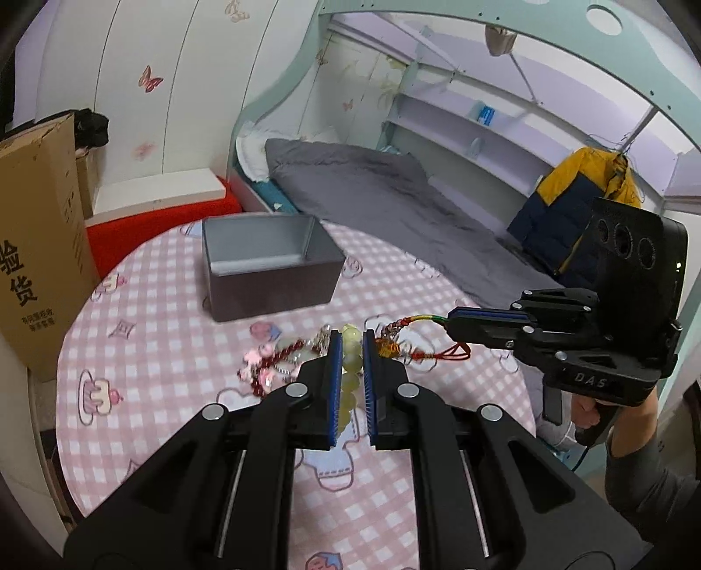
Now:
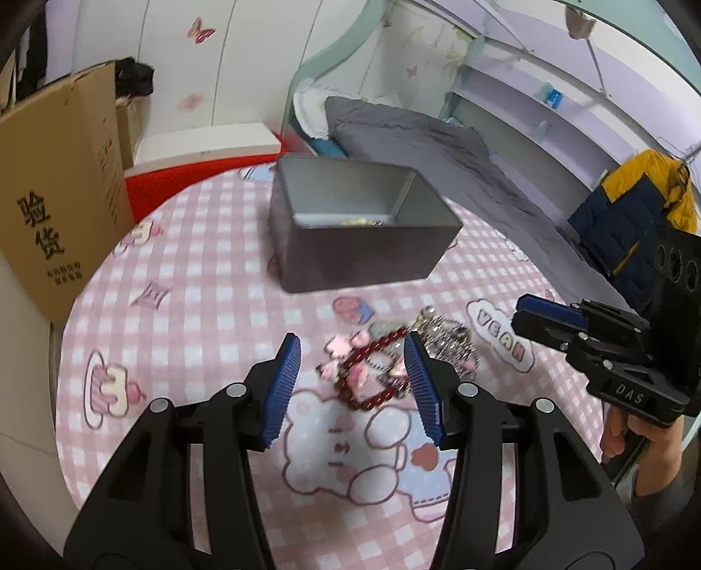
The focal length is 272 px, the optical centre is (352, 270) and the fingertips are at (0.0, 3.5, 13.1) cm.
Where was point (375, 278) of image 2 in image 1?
[284, 306]
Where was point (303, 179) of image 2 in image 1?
[223, 235]
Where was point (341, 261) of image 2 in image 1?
[250, 295]
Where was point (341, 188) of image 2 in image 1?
[255, 238]
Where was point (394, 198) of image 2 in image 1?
[302, 241]
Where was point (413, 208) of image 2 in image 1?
[315, 249]
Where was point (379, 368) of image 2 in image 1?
[284, 373]
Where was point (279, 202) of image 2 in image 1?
[205, 255]
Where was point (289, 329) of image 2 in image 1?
[218, 347]
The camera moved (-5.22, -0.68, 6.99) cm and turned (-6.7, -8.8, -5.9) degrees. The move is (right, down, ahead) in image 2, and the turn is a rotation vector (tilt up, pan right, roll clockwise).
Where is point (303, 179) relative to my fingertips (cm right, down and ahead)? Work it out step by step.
Same point in image 1: (223, 235)
Lens distortion: too large to triangulate
Depth ≈ 22.9 cm
Right of the camera ≈ -4.3 cm
Down from the camera ≈ -8.1 cm
Offset = (right, down, depth) − fingertips = (-4.3, -8.1, 22.9) − (0.0, 3.5, 13.1) = (-4.3, -11.6, 9.8) cm
Between the fingers? no
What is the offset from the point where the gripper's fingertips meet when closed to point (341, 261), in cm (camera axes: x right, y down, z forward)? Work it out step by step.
Same point in image 1: (250, 295)
Lens distortion: too large to triangulate
Depth ≈ 18.8 cm
Right of the camera = (x − centre x) × depth ÷ focal length = (341 − 352) × 18.8 ÷ 272 = -0.8 cm
Down from the camera = (y − centre y) × depth ÷ focal length = (261 − 270) × 18.8 ÷ 272 = -0.6 cm
Offset = (right, down, depth) − fingertips = (-0.8, -0.6, 18.8) − (0.0, 3.5, 13.1) = (-0.8, -4.1, 5.7) cm
Between the fingers? no
